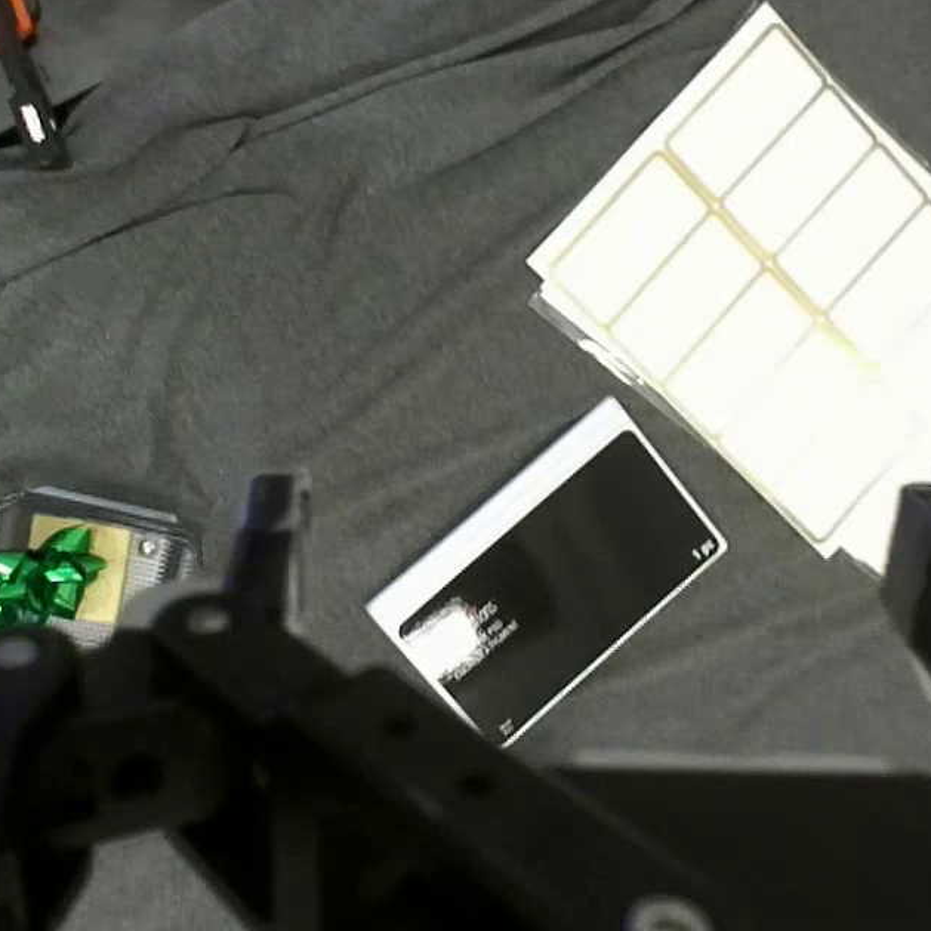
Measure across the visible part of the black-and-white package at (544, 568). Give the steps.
Physical size ≈ 12.9 cm
Opposite edges: (485, 500), (615, 650)
Size in the image = √((615 − 485)² + (650 − 500)²) = 198 px
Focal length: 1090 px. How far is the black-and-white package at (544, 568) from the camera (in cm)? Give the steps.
Distance = focal length × physical size ÷ size in the image = 1090 × 12.9 ÷ 198 = 71.0 cm
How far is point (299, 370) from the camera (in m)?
0.632
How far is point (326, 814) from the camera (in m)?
0.093
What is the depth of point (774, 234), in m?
0.686
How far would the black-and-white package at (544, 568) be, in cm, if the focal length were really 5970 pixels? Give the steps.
Distance = focal length × physical size ÷ size in the image = 5970 × 12.9 ÷ 198 = 389.0 cm
